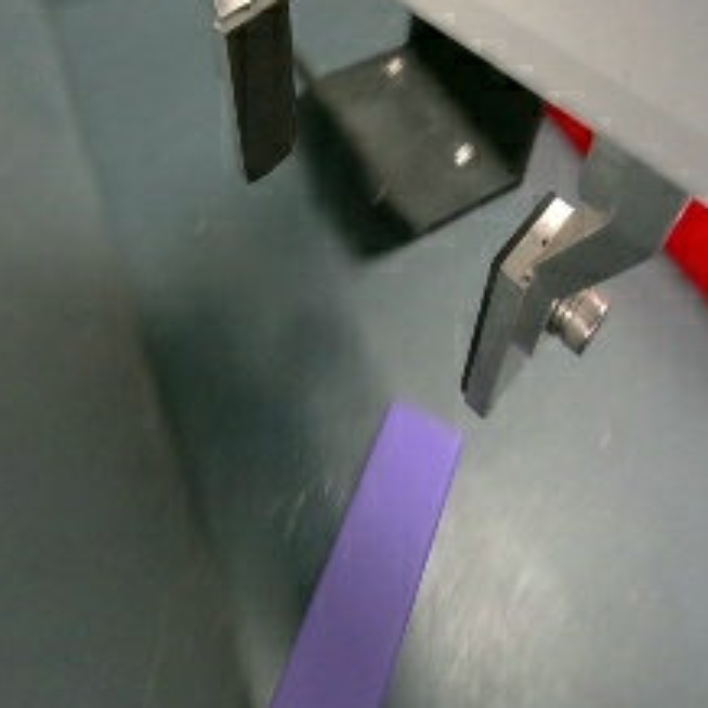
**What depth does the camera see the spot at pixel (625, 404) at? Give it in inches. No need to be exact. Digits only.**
9

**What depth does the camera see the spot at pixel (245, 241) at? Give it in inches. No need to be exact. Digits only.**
11

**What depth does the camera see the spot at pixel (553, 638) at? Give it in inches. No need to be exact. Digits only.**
8

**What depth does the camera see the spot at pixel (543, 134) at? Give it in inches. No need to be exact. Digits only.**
13

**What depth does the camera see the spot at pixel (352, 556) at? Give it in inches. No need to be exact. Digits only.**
7

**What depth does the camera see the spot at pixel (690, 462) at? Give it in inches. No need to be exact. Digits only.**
9

